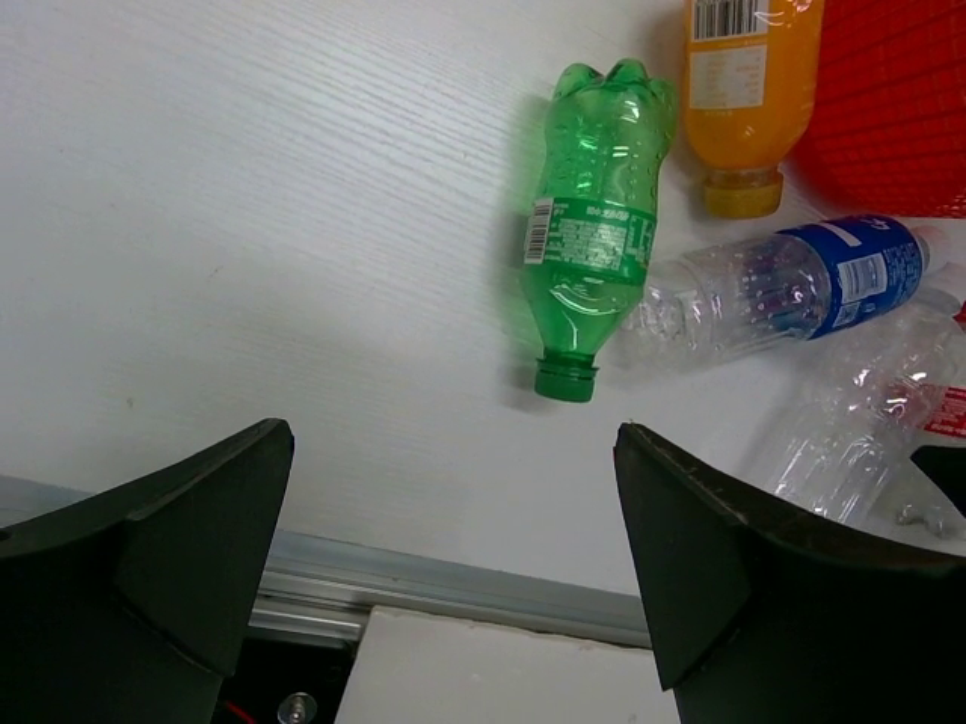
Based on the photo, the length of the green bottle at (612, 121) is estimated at 16 cm.
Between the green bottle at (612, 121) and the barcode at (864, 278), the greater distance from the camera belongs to the barcode.
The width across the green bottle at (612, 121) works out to 6 cm.
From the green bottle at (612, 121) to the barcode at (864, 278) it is 16 cm.
